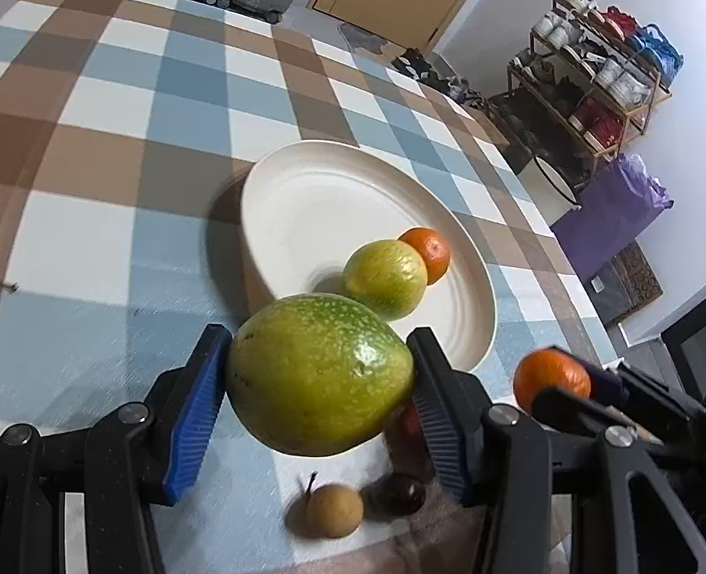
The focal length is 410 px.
[request] The surface at (202, 37) or the surface at (307, 256), farther from camera?
[reply] The surface at (202, 37).
[request] The surface at (556, 2) is it farther from camera than the surface at (600, 400)? Return a boolean.
[reply] True
[request] Need depth of the surface at (24, 95) from the camera. A rough figure will do. Spell it out.
[reply] Twenty-three centimetres.
